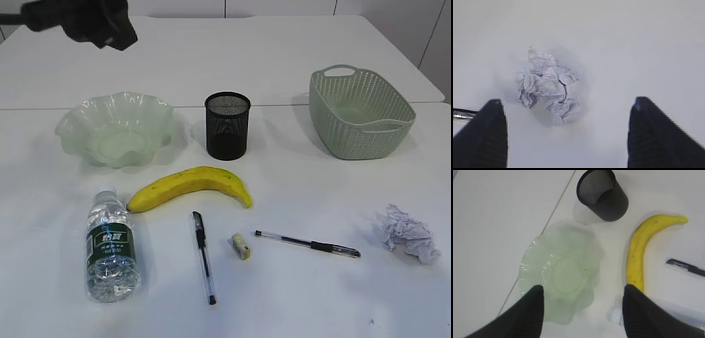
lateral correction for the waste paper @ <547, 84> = Left: 1.5 centimeters
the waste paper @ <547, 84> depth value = 37.7 centimeters
